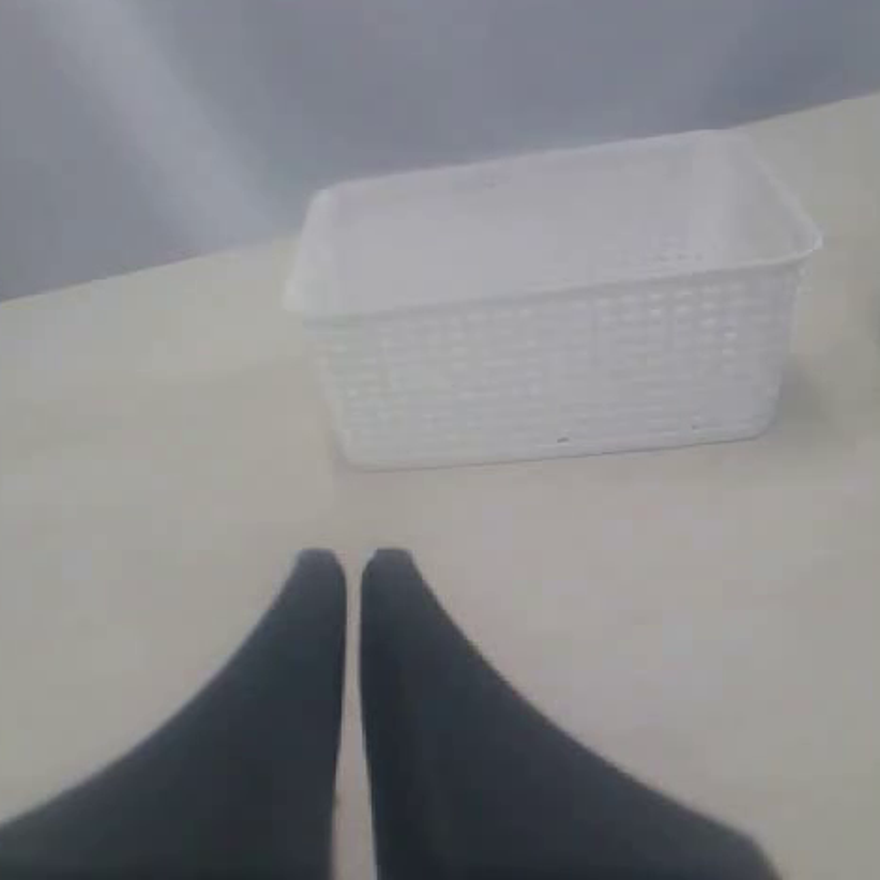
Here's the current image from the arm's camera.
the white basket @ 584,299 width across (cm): 19.4
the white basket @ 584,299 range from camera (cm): 36.4
